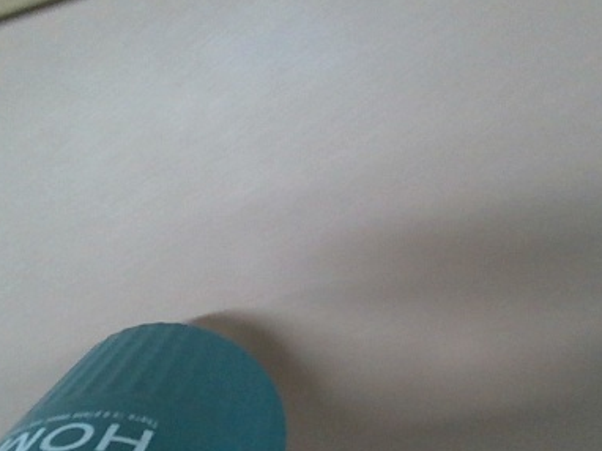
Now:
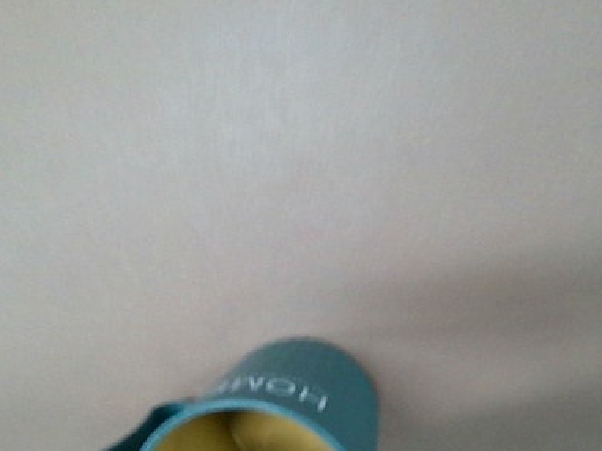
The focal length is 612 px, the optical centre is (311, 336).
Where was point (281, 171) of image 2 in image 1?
[88, 335]
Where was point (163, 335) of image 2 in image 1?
out of view
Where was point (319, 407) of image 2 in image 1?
moved
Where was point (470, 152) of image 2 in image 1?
[294, 327]
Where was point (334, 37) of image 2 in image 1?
[137, 193]
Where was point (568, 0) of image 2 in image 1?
[396, 168]
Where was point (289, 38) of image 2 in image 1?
[86, 192]
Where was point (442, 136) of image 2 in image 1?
[262, 308]
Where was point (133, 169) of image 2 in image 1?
out of view
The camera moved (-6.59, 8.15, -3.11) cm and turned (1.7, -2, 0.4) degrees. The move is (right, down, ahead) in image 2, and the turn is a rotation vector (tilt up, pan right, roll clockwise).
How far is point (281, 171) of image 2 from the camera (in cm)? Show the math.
Match in image 1: (88, 335)
Lens distortion: small
Without the rotation = (88, 335) rotated by (-1.7, 2, -0.4) degrees = (112, 355)
Disparity in y = 355 − 171 = 184 px
Pixels from centre = 355 − 336 = 19 px
Depth = (focal length × move down − pixels from centre × move ahead) / disparity = (612 × 8.15 − 19 × (-3.11)) / 184 = (4987.8 − (-59.09)) / 184 = 5046.89 / 184 = 27.4 cm
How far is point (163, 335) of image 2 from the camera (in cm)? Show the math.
Match in image 1: out of view, so can't triangulate
Depth ≈ 30.0 cm
